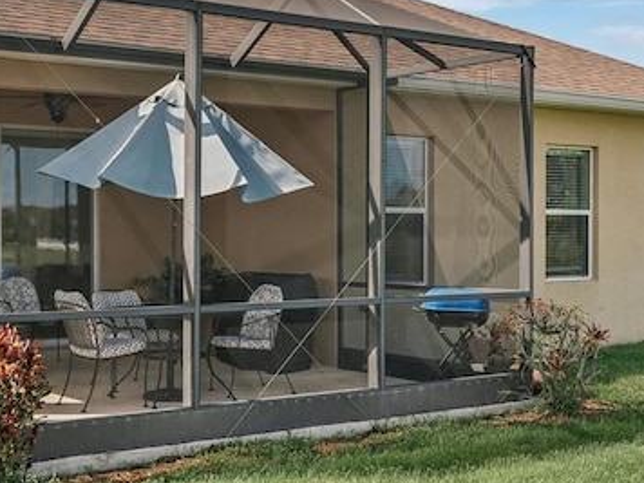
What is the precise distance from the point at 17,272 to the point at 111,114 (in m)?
1.60

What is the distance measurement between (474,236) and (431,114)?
1064 mm

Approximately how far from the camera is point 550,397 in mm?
8546

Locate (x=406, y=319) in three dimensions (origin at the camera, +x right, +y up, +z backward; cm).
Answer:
(66, -61, -830)

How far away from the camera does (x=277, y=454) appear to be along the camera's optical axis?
22.4 feet

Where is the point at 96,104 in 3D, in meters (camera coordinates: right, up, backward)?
(-1.83, 1.12, -8.40)

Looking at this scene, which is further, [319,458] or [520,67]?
[520,67]

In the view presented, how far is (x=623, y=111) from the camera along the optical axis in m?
12.9

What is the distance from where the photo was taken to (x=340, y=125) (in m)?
9.17

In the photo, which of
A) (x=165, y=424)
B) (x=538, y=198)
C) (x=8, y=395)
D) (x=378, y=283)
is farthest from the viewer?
(x=538, y=198)

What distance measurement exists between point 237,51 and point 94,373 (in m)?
3.10

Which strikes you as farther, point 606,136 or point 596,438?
point 606,136

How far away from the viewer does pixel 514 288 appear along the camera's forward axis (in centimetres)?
888

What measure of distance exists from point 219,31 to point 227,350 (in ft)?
9.59

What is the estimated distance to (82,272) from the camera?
9002 mm

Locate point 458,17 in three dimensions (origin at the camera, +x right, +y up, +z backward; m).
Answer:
(1.78, 2.95, -14.09)

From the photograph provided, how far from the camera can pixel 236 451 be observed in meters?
6.86

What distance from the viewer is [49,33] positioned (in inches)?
311

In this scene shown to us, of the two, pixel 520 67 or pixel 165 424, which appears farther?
pixel 520 67

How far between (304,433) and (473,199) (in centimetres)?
259

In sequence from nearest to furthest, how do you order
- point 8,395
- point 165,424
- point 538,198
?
point 8,395 → point 165,424 → point 538,198

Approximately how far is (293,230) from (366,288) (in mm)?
1232

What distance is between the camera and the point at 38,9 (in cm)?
785
